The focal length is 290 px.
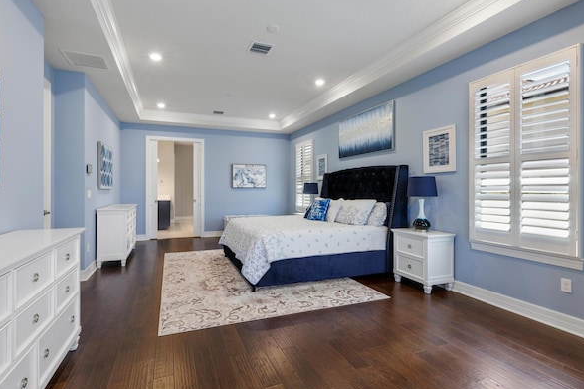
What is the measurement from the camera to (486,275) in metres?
3.19

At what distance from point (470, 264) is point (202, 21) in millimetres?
3945

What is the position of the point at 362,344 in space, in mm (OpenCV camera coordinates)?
(540, 1154, 2286)

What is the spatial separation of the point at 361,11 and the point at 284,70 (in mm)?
1615

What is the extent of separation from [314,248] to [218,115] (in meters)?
4.59

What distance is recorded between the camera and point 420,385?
1824 millimetres

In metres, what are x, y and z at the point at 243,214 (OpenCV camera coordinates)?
(-1.29, 0.51, 7.66)

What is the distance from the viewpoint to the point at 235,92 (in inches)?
206

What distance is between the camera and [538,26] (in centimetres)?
273

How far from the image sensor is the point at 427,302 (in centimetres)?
314

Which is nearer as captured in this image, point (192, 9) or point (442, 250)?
point (192, 9)

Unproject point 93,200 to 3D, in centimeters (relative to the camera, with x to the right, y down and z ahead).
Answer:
(-290, 8, 418)

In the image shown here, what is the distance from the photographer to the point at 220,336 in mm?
2373

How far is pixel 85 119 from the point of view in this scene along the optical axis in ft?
12.3

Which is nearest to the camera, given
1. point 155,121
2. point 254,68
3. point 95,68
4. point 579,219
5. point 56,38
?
point 579,219

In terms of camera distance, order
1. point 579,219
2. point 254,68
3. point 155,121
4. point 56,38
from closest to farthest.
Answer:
point 579,219, point 56,38, point 254,68, point 155,121

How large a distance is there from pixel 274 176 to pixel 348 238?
14.7 ft

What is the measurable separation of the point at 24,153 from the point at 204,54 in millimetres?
2375

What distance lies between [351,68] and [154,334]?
13.3 feet

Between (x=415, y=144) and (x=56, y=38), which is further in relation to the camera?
(x=415, y=144)

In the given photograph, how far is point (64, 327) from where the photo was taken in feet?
6.17

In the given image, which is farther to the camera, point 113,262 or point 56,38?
point 113,262

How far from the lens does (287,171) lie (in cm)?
811
